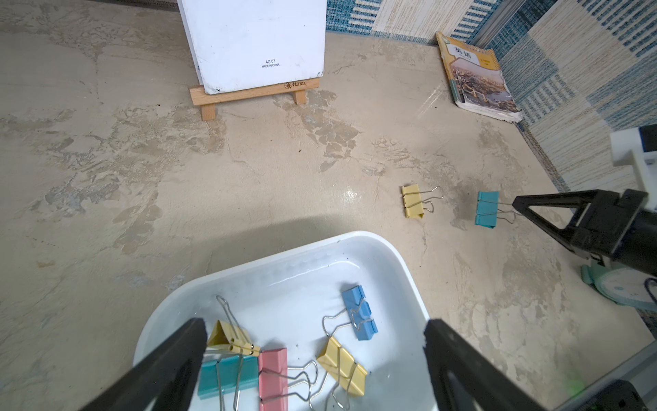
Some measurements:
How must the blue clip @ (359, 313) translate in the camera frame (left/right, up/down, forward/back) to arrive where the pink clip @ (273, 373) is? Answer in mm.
left by 88 / down by 36 / back by 38
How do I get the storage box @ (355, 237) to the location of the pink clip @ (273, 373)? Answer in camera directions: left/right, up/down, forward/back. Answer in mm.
left by 81 / down by 117 / back by 26
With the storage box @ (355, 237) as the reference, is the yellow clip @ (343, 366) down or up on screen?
down
